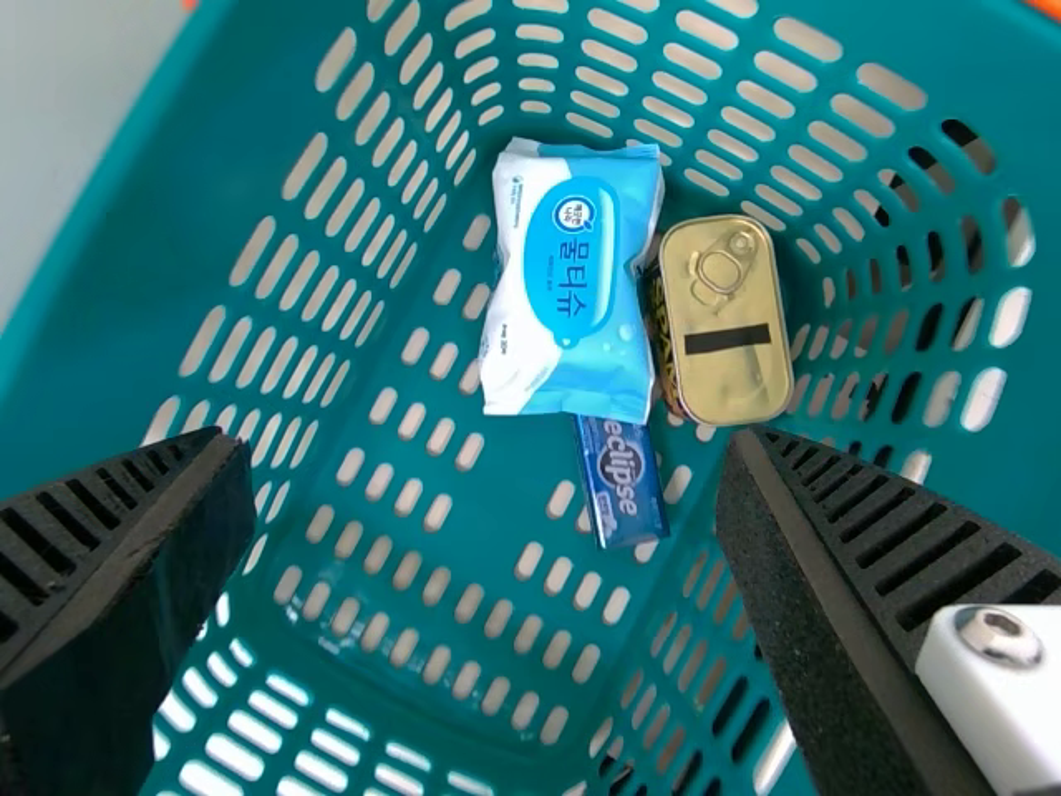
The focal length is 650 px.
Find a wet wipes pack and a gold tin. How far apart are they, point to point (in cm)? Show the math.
Wet wipes pack: pixel (566, 340), depth: about 30.3 cm
Gold tin: pixel (717, 315), depth: about 31.3 cm
Difference in the image plane: about 7.5 cm
Depth difference = 31.3 - 30.3 = 1.0 cm
Straight-line distance = sqrt(difference in the image plane^2 + depth difference^2) = sqrt(7.5^2 + 1.0^2) = 7.6 cm
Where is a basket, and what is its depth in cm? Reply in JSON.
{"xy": [267, 272], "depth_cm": 22.6}
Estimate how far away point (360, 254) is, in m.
0.279
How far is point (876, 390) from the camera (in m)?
0.259
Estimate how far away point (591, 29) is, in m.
0.266
